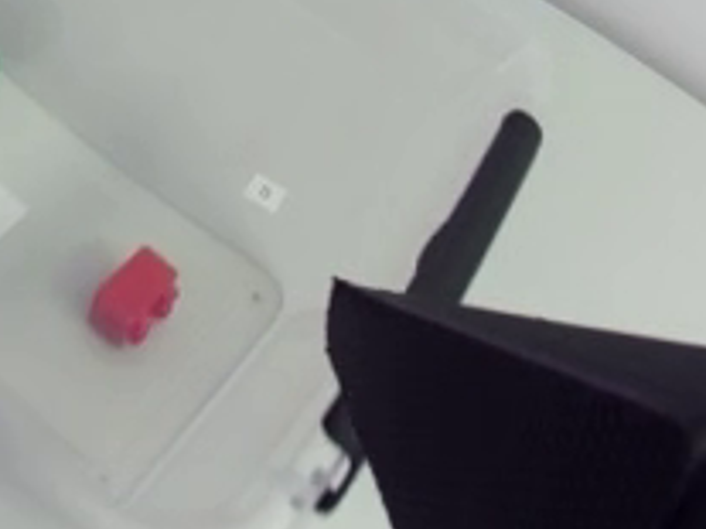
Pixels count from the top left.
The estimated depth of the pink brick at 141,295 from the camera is 0.305 metres.
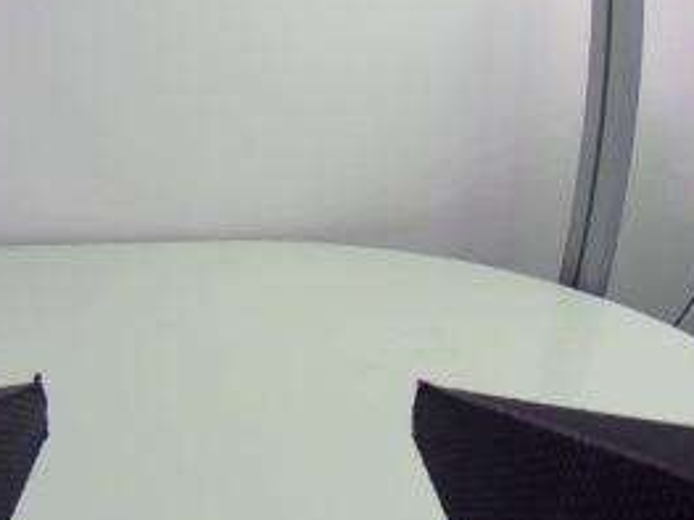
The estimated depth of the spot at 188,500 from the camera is 0.323 metres.
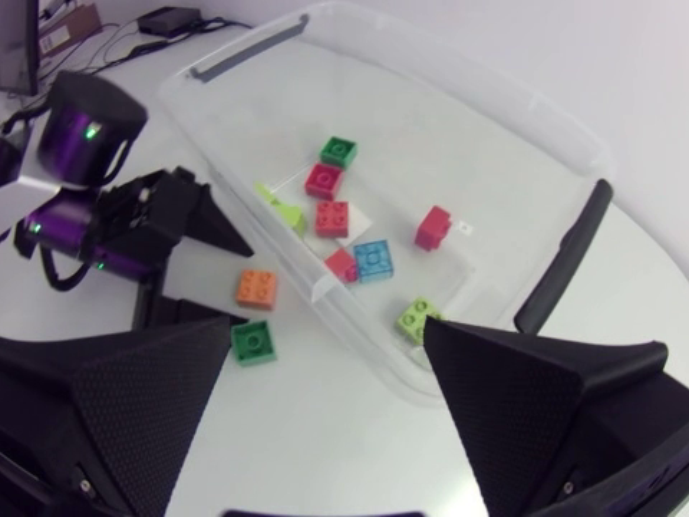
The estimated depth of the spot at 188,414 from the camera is 0.073 metres.
